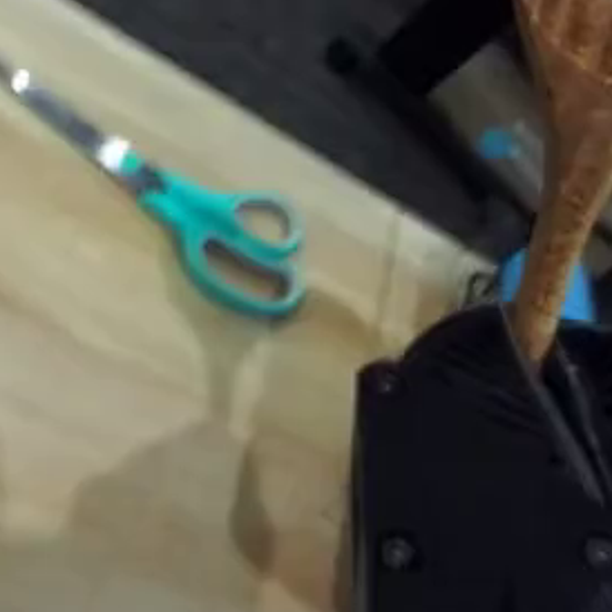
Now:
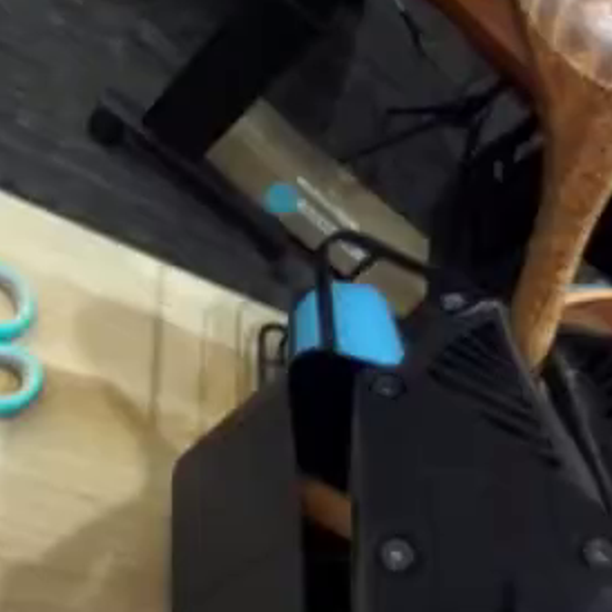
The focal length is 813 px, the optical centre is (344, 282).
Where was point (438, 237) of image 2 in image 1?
out of view
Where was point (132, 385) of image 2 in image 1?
[364, 308]
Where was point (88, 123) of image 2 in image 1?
[326, 52]
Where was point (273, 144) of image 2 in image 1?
[497, 88]
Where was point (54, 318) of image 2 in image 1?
[314, 245]
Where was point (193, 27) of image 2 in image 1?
out of view
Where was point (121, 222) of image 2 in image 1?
[345, 149]
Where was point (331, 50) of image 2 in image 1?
out of view
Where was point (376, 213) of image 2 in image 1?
hidden
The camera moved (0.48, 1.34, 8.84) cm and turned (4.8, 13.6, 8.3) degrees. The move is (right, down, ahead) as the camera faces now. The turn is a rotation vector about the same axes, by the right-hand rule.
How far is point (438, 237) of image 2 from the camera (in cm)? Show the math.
Match in image 1: out of view, so can't triangulate
Depth: about 256.9 cm
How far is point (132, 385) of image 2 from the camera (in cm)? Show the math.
Match in image 1: (364, 308)
Lens distortion: small
Corrected for the turn = (364, 308) rotated by (-4.8, -13.6, -8.3) degrees = (177, 389)
Disparity in x = 177 - 132 = 45 px
Pixels from centre = 177 - 344 = -167 px
Depth = (focal length * move right - pixels from centre * move ahead) / disparity = (813 * 0.48 - (-167) * 8.84) / 45 = (390.24 - (-1476.28)) / 45 = 1866.52 / 45 = 41.5 cm
